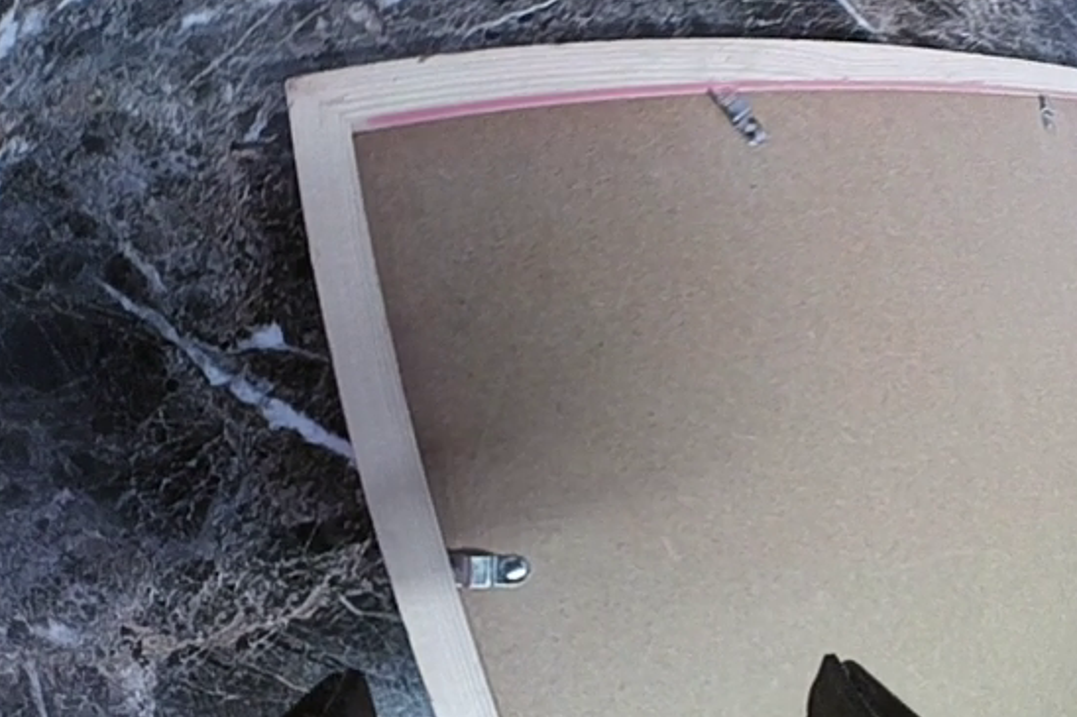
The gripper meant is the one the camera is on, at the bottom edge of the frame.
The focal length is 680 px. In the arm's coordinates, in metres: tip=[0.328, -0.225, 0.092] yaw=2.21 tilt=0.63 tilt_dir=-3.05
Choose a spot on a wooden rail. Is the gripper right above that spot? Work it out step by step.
Wooden rail: at (360, 368)
Going straight down, the gripper lands at: (496, 602)
Gap right in the image ≈ -0.032 m
Gap up in the image ≈ 0.056 m
Image right, in the arm's axes = (cos(yaw), sin(yaw)) = (cos(2.21), sin(2.21)) = (-0.597, 0.803)
Image up, in the arm's axes = (-sin(yaw), cos(yaw)) = (-0.803, -0.597)
Move = gap right * image right + gap up * image up = -0.032 * (-0.597, 0.803) + 0.056 * (-0.803, -0.597) = (-0.026, -0.059) m
New position = tip + move = (0.328, -0.225) + (-0.026, -0.059) = (0.302, -0.284) m
Distance to move = sqrt((-0.026)^2 + (-0.059)^2) = 0.064 m
Lined up (within 0.02 m)? 0.064 >= 0.02, so no
